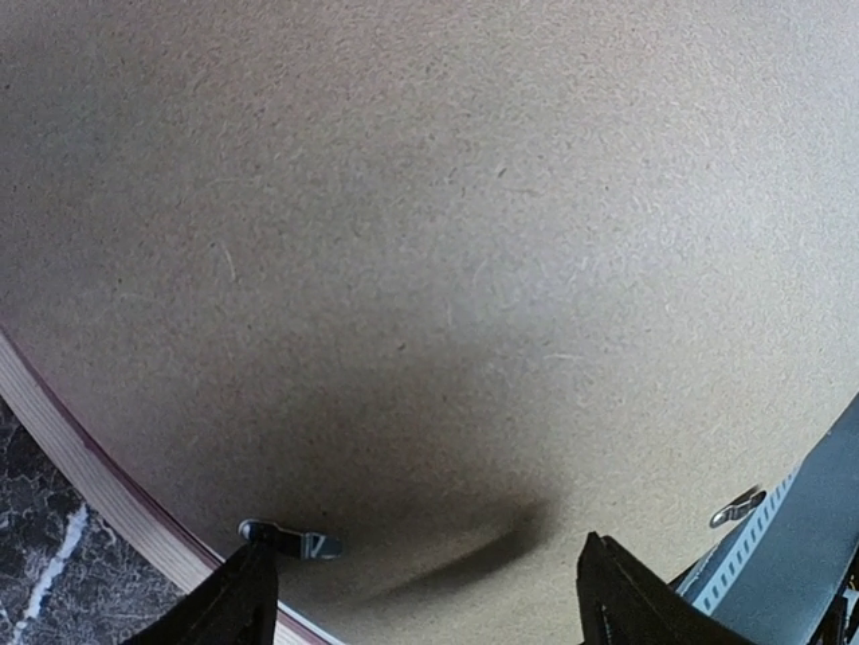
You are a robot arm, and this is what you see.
[request] The small metal clip at (x=749, y=500) closer than 10in to the fingertips?
[reply] yes
